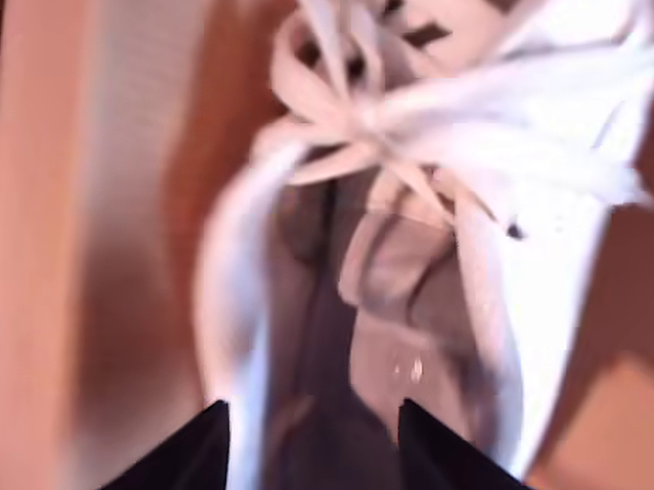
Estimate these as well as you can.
Need the closer of the white shoe seen at (408, 269) and the point at (511, 153) to the camera.
a) the point at (511, 153) b) the white shoe seen at (408, 269)
Answer:
a) the point at (511, 153)
the camera and the point at (436, 84) more than 0.2 metres apart?
a) Yes b) No
Answer:
b) No
Checking: how far is the point at (581, 343) from my camera right now?
a) 0.39 metres b) 0.20 metres
Answer:
b) 0.20 metres
How far is the white shoe seen at (408, 269) located from the point at (436, 84)?
a) 0.16 metres b) 0.05 metres c) 0.09 metres
Answer:
b) 0.05 metres
Depth check: is the point at (380, 98) in front of the point at (397, 322) from the camera's point of view?
a) Yes b) No
Answer:
a) Yes
Could you work out the distance between the point at (581, 343) and the point at (340, 162)?
a) 0.02 metres b) 0.05 metres c) 0.22 metres d) 0.10 metres
Answer:
d) 0.10 metres
